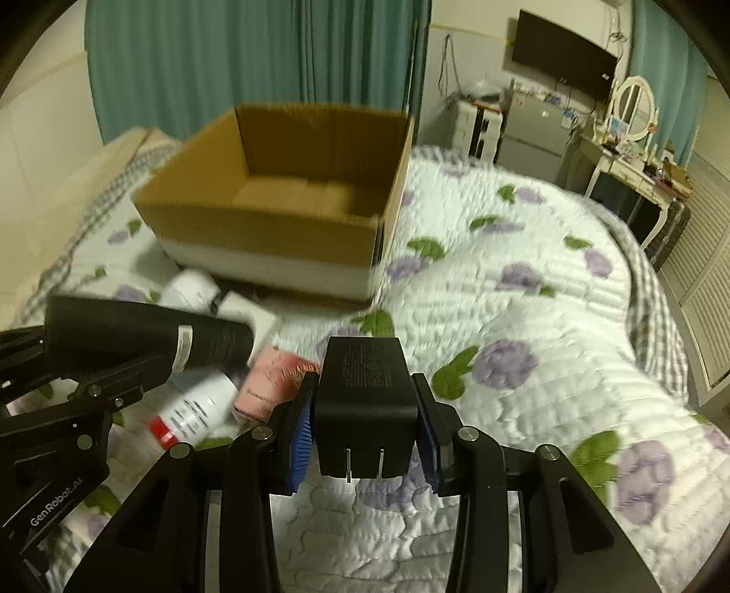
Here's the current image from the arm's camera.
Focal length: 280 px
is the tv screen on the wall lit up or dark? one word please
dark

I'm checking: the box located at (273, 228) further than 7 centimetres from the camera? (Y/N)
Y

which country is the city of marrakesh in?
marrakesh is in morocco.

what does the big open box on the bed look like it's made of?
brown cardboard

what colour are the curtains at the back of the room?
the curtains are teal.

